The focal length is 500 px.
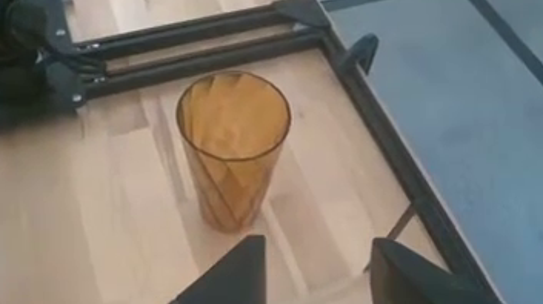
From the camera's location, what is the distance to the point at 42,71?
55.1 cm

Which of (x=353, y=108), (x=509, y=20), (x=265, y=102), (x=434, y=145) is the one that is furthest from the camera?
(x=509, y=20)

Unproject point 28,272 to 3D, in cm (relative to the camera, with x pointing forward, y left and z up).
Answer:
(46.9, 23.1, -11.5)

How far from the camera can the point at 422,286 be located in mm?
77

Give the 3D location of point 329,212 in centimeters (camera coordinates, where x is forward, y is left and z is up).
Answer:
(53.5, -6.3, -6.6)

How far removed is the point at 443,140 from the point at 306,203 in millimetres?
1274

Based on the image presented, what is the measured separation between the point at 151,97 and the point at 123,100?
0.105ft

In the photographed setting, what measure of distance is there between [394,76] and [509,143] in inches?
18.31

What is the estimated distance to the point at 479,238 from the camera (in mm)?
1488

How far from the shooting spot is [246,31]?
26.48 inches

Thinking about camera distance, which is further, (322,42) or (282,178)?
(322,42)

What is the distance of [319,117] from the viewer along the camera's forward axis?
0.606 m

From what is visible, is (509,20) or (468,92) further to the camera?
(509,20)

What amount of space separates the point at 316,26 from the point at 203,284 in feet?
2.029

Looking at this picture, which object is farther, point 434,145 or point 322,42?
point 434,145

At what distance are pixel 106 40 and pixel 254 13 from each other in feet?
0.635

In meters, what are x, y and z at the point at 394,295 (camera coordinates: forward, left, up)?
(0.085, -0.021, -0.025)

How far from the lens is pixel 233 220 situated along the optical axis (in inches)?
19.05

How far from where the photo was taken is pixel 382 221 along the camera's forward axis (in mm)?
532

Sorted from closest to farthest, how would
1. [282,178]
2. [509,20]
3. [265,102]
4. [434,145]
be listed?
1. [265,102]
2. [282,178]
3. [434,145]
4. [509,20]

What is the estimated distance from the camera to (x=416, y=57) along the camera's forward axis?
1904 mm

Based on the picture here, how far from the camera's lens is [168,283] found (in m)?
0.475
